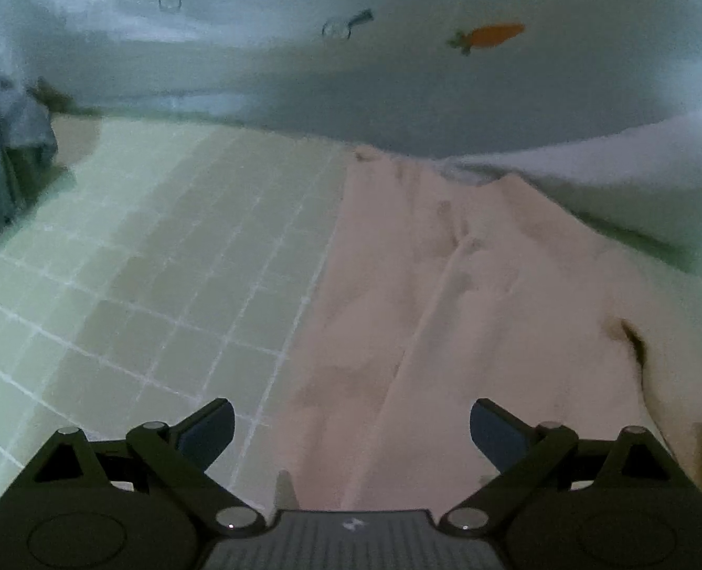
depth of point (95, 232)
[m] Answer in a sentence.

Point (95, 232) is at a depth of 0.302 meters.

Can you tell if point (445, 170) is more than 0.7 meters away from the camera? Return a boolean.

False

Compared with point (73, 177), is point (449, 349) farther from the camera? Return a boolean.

False

